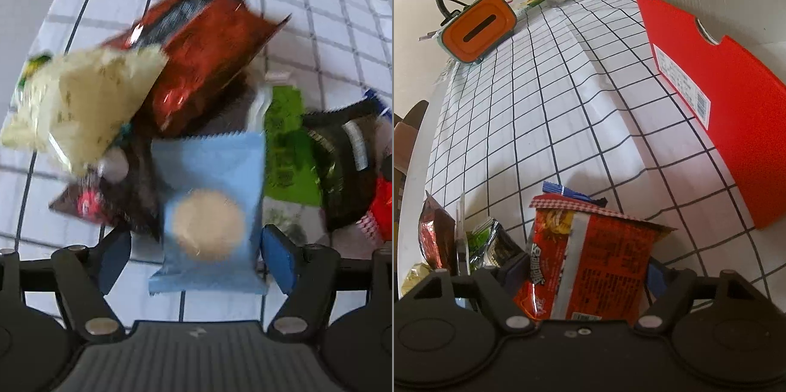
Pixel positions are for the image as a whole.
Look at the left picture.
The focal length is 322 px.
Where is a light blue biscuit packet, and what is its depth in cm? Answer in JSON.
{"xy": [209, 207], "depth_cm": 15.5}
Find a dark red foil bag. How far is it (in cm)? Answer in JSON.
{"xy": [200, 53], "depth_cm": 16.7}
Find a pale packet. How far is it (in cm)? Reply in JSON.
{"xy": [83, 105], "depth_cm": 14.0}
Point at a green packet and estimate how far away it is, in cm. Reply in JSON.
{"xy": [286, 148], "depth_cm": 18.6}
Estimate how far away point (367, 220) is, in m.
0.172
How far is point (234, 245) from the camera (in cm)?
14.8
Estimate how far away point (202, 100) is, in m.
0.178
